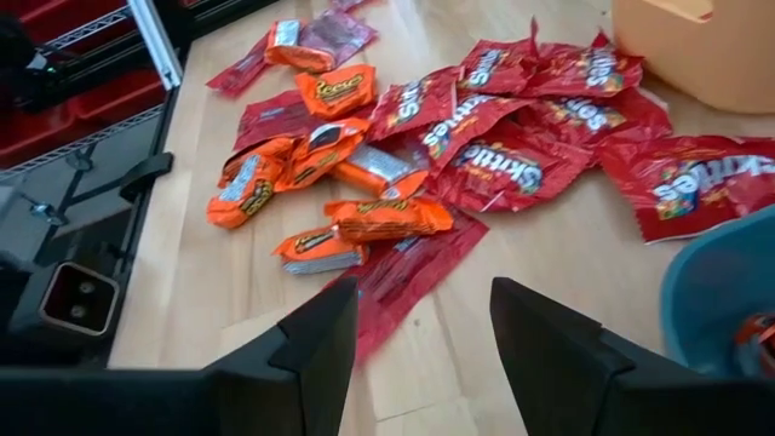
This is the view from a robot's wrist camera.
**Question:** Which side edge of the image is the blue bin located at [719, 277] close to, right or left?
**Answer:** right

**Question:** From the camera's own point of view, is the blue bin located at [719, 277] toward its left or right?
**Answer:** right

